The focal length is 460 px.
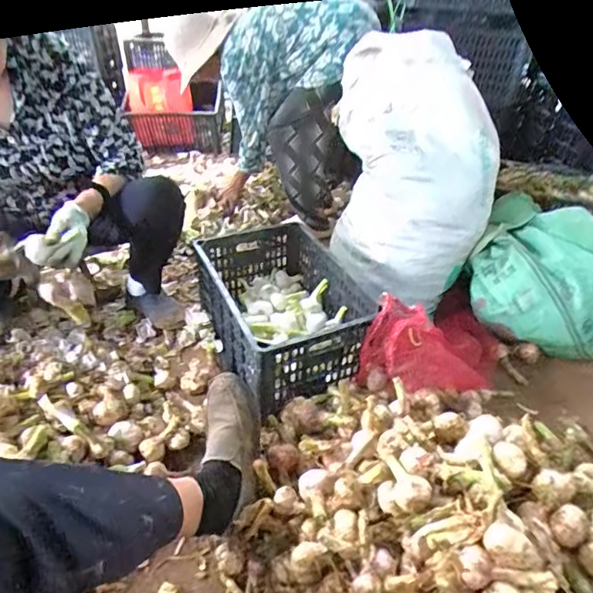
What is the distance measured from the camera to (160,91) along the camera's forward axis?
2.049m

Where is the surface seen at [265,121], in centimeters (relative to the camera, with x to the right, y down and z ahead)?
(-9.6, -53.5, 141.2)

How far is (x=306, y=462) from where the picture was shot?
82.4 cm

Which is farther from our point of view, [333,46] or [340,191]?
[340,191]

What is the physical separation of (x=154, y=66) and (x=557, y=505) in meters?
1.864

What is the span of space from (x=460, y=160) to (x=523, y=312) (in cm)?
40.1

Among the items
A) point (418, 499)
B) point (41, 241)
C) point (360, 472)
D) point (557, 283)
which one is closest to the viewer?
point (418, 499)

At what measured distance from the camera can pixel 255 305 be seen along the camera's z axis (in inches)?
47.12

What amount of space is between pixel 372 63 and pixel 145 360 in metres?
0.870

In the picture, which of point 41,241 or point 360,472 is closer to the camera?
point 360,472

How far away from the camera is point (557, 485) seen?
2.211ft

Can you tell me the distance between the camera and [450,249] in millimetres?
1230

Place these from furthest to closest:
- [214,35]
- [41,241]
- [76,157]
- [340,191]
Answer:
[340,191] > [214,35] > [76,157] > [41,241]

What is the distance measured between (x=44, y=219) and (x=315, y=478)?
2.768 feet

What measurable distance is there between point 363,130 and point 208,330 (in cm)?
63.4

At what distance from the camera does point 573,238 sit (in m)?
1.168

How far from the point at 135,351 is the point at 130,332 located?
0.295 ft

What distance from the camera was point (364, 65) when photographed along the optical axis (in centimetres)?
104.2

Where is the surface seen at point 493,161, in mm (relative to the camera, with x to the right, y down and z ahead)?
(498, -342, 1171)

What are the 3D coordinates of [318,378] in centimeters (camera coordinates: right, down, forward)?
(4.7, 17.4, 97.9)

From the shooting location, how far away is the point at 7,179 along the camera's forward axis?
1000 mm

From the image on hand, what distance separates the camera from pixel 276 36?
130.5 cm

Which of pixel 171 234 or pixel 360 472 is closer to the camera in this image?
pixel 360 472
